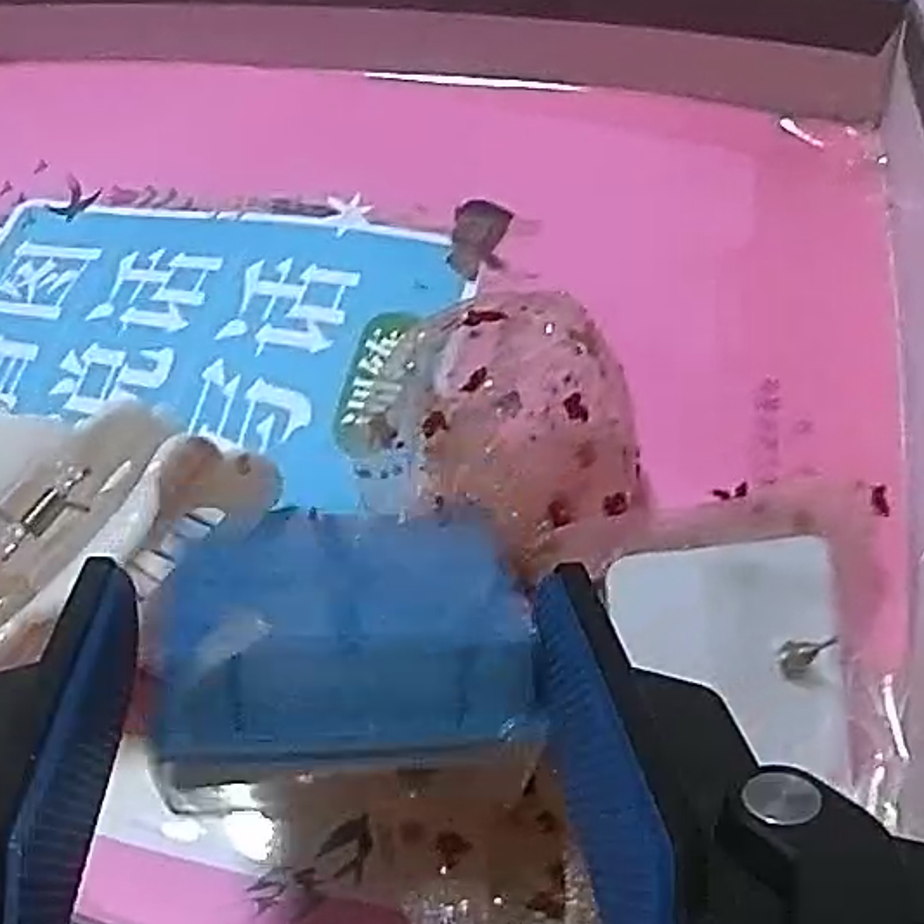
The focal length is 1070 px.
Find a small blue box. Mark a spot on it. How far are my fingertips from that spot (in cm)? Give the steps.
Where the fingertips would meet: at (341, 621), depth ≈ 12.9 cm
Small blue box: at (318, 640), depth ≈ 10.3 cm
Ahead = object depth − fingertip depth = 10.3 − 12.9 = -2.6 cm
Right of the fingertips ≈ -0.3 cm
Down from the fingertips ≈ -0.5 cm
Straight-line distance = √(ahead² + right² + down²) = √((-2.6)² + (-0.3)² + (-0.5)²) = 2.7 cm
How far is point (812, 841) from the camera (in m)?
0.067
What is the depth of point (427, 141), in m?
0.262
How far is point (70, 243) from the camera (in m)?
0.257
